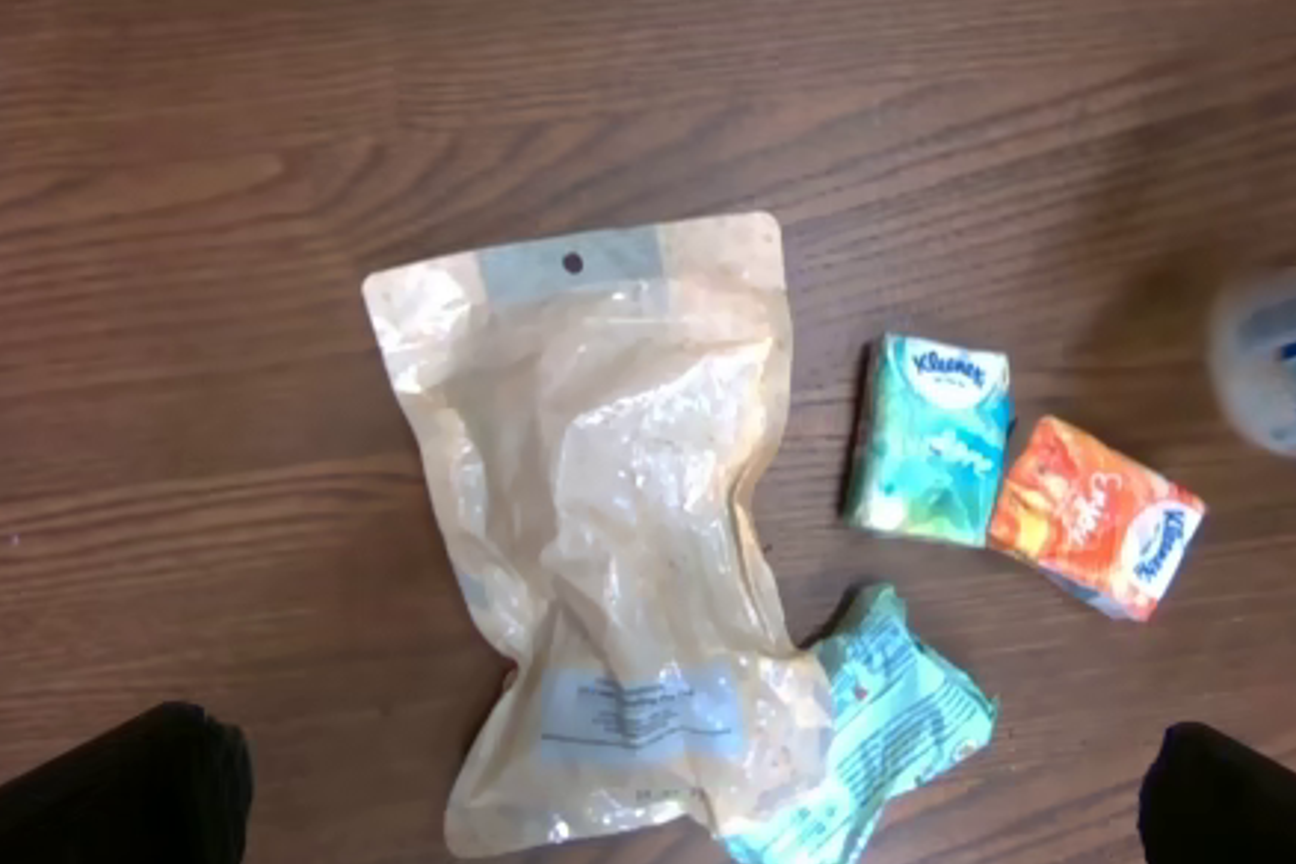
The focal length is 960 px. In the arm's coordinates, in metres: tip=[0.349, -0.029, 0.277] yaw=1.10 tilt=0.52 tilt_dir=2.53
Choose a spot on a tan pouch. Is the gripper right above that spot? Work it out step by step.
Tan pouch: pixel (611, 554)
Going straight down, the gripper lands at: (628, 563)
Offset right in the picture ≈ -0.006 m
Offset up in the picture ≈ 0.004 m
Picture right, in the arm's axes = (cos(yaw), sin(yaw)) = (cos(1.10), sin(1.10)) = (0.454, 0.891)
Picture up, in the arm's axes = (-sin(yaw), cos(yaw)) = (-0.891, 0.454)
Move = offset right × picture right + offset up × picture up = -0.006 × (0.454, 0.891) + 0.004 × (-0.891, 0.454) = (-0.006, -0.004) m
New position = tip + move = (0.349, -0.029) + (-0.006, -0.004) = (0.343, -0.033) m
Length of the move = √((-0.006)² + (-0.004)²) = 0.007 m
Lined up (within 0.02 m)? 0.007 < 0.02, so yes
